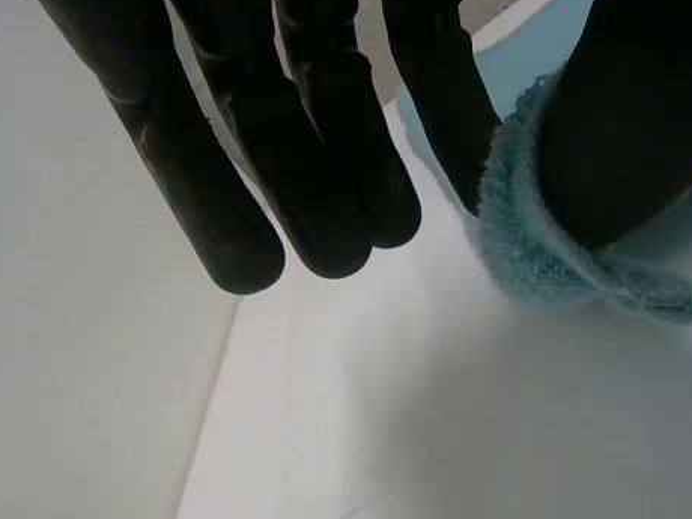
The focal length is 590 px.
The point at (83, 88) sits 19.4in from the camera.
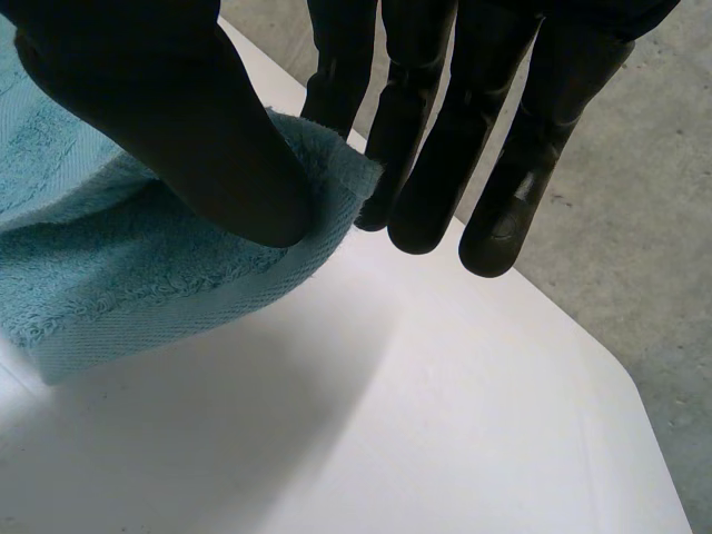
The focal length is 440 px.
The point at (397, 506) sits 7.6in from the camera.
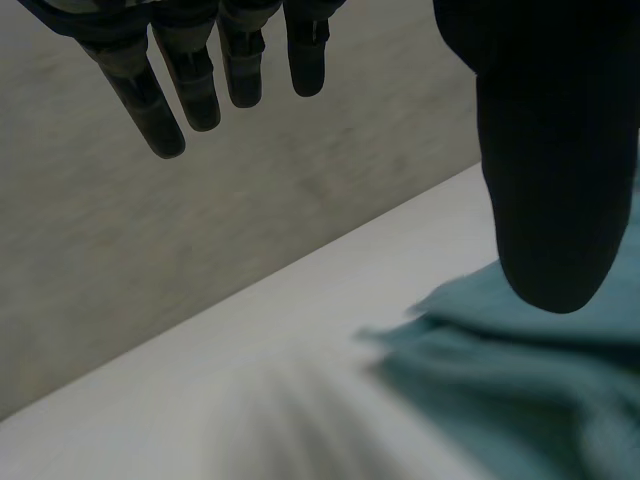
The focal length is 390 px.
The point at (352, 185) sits 28.2in from the camera.
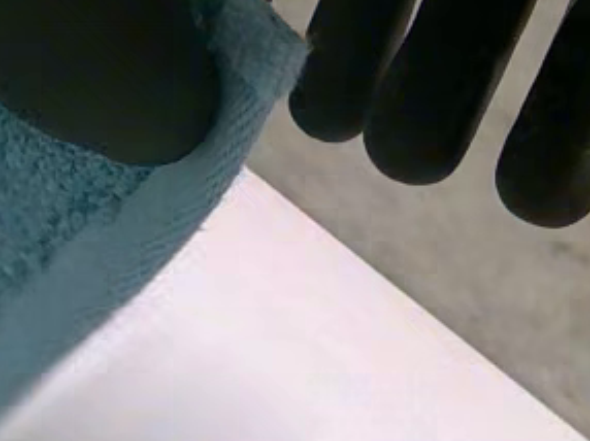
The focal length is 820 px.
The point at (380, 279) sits 25.3in from the camera.
